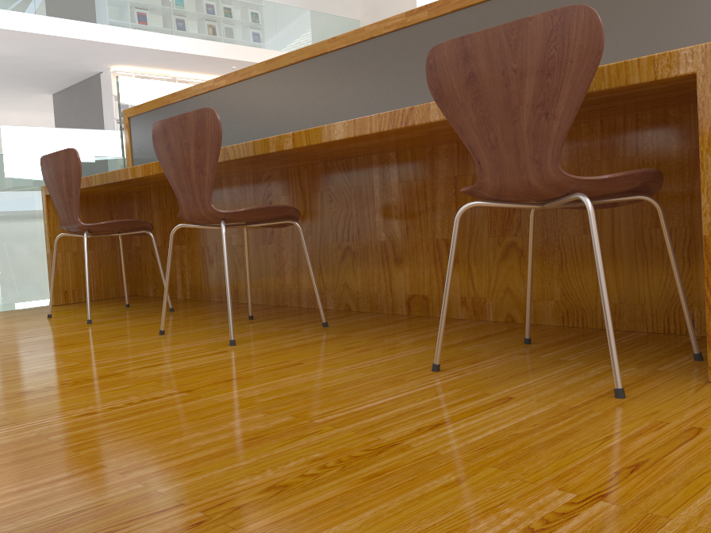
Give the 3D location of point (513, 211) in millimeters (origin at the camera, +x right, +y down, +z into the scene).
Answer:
(465, -162, 2077)

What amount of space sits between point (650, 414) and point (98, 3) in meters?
9.16

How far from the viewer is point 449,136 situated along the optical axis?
6.58 ft

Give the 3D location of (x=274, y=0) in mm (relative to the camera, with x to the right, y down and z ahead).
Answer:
(-1597, -5227, 13692)

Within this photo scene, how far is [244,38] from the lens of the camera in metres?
10.3

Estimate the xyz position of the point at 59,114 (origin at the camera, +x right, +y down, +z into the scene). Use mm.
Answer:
(-4881, -2503, 11432)

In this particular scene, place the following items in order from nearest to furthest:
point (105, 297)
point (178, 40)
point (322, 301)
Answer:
point (322, 301)
point (105, 297)
point (178, 40)

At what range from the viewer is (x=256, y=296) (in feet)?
9.94

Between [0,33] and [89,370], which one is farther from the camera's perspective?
[0,33]

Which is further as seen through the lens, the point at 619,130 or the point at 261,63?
the point at 261,63

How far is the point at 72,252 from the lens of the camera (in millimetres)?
3570

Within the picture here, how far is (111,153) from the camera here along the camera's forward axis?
885cm

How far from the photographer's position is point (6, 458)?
3.56 feet

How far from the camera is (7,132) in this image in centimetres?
797

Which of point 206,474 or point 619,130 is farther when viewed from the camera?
point 619,130

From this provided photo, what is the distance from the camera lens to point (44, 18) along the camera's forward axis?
26.7 ft

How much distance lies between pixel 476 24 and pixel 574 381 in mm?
1258

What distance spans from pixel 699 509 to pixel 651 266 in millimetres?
1130

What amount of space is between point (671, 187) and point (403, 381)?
0.86 metres

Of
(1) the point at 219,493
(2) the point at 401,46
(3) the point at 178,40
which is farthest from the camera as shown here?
(3) the point at 178,40

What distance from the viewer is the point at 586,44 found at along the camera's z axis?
4.02 ft

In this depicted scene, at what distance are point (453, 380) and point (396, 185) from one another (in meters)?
1.09

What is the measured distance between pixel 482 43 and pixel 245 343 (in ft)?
3.57
